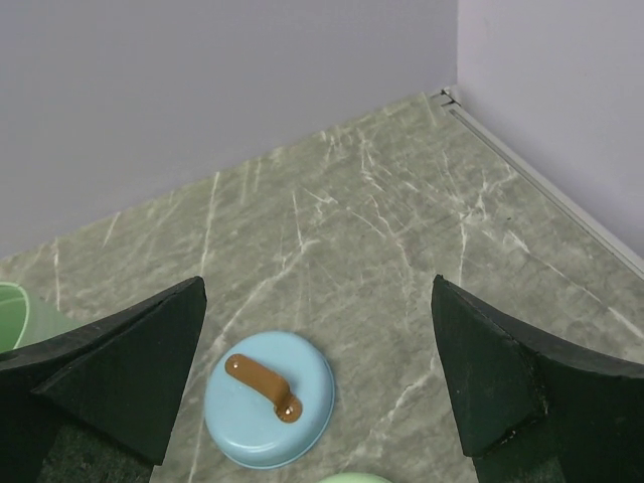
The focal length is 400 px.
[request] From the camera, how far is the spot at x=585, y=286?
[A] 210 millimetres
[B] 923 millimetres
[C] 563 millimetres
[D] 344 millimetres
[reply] D
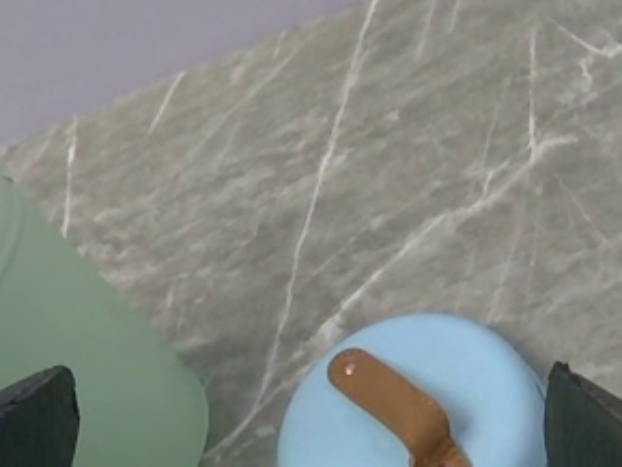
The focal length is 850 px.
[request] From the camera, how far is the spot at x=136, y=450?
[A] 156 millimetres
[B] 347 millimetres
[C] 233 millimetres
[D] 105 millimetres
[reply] B
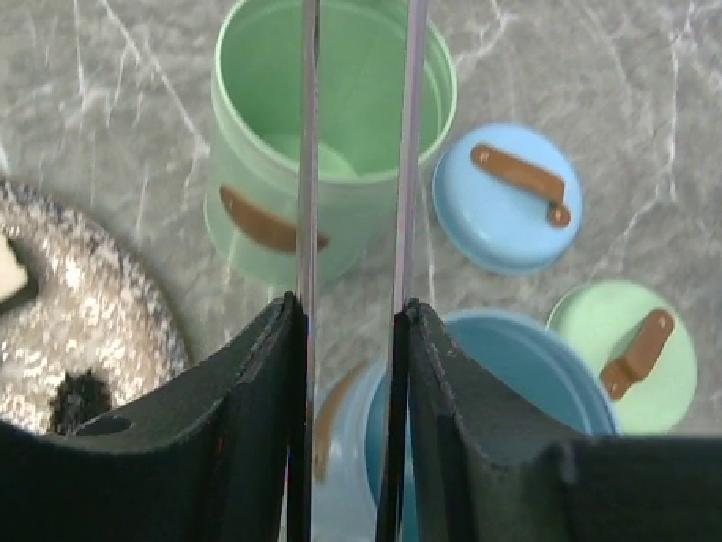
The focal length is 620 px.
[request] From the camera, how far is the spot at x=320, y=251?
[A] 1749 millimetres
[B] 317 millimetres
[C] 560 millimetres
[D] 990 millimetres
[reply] B
